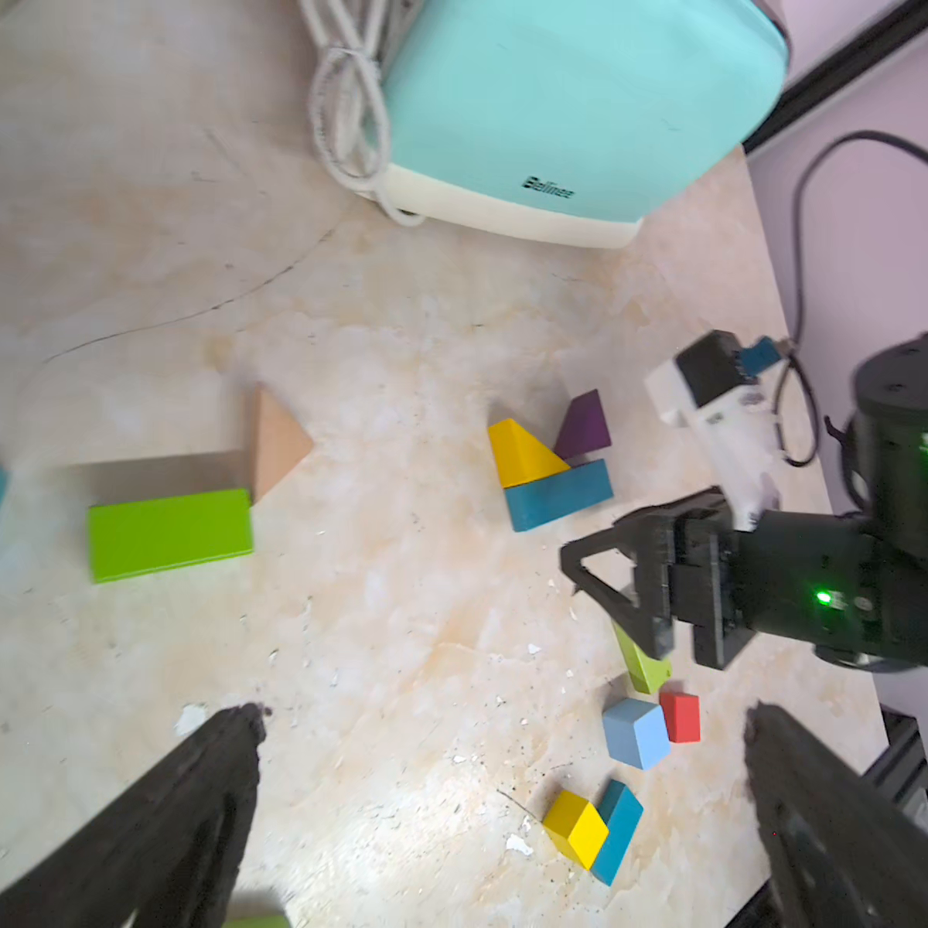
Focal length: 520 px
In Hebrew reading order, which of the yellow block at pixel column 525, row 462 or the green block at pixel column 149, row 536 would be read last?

the green block

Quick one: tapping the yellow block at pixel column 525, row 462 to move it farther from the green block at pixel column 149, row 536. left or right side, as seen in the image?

left

